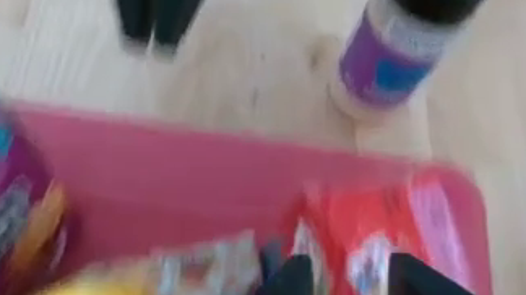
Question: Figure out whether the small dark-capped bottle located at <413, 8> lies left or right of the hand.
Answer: right

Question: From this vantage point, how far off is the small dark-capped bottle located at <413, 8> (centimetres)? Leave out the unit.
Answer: 22.6

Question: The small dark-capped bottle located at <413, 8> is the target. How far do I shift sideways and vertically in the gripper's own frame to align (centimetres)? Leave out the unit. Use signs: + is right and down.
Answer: (3.9, -4.8)

